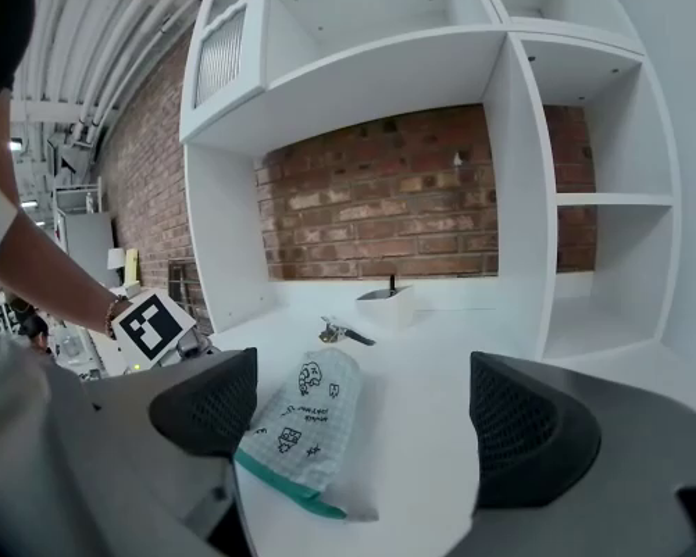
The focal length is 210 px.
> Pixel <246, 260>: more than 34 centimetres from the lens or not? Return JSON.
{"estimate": true}
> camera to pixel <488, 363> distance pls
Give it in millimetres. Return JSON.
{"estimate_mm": 72}
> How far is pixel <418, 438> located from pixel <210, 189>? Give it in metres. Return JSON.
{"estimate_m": 0.679}
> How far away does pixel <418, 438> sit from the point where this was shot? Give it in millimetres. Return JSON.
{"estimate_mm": 208}
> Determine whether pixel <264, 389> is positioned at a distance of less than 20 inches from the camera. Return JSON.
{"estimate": true}
